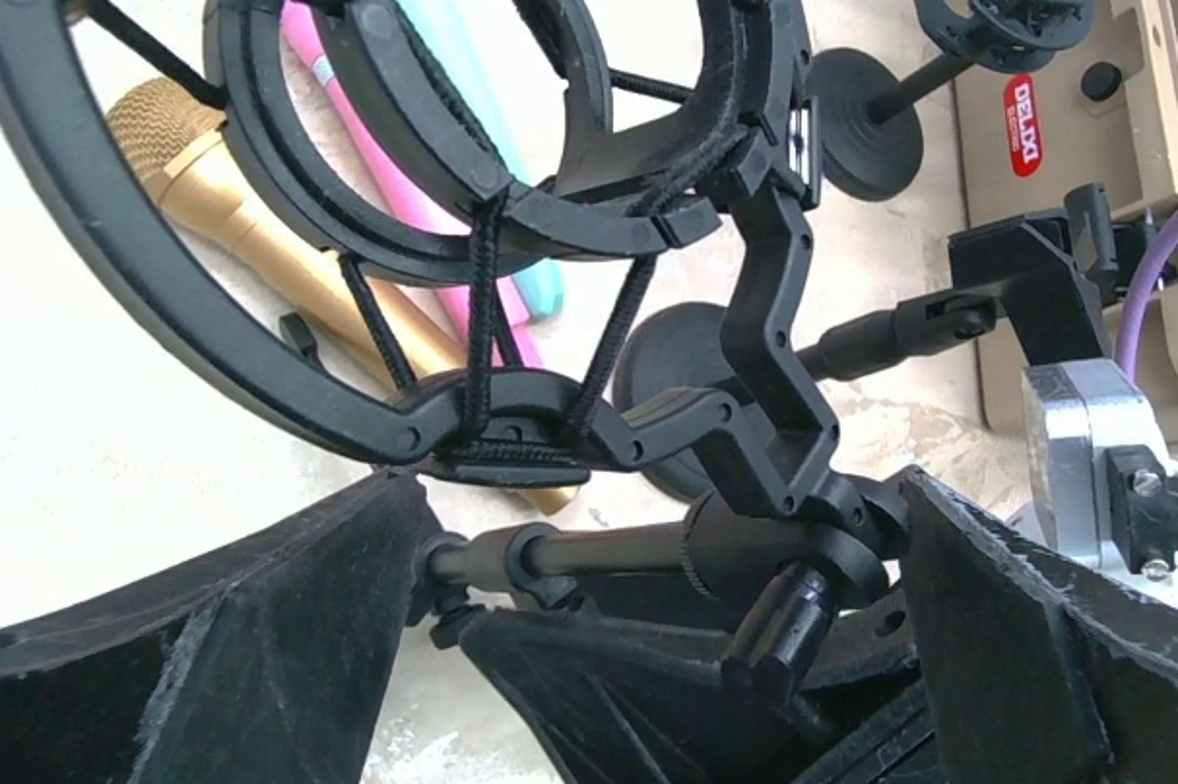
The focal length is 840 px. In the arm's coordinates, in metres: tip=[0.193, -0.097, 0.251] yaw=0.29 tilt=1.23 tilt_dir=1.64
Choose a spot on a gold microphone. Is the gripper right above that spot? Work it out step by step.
Gold microphone: at (163, 127)
Where the gripper would land: (375, 569)
Offset right in the picture ≈ -0.103 m
Offset up in the picture ≈ 0.149 m
Picture right, in the arm's axes = (cos(yaw), sin(yaw)) = (cos(0.29), sin(0.29)) = (0.958, 0.286)
Picture up, in the arm's axes = (-sin(yaw), cos(yaw)) = (-0.286, 0.958)
Move = offset right × picture right + offset up × picture up = -0.103 × (0.958, 0.286) + 0.149 × (-0.286, 0.958) = (-0.141, 0.113) m
Goal = tip + move = (0.193, -0.097) + (-0.141, 0.113) = (0.052, 0.016) m
Length of the move = √((-0.141)² + 0.113²) = 0.181 m
Lined up (within 0.02 m)? 0.181 ≥ 0.02, so no
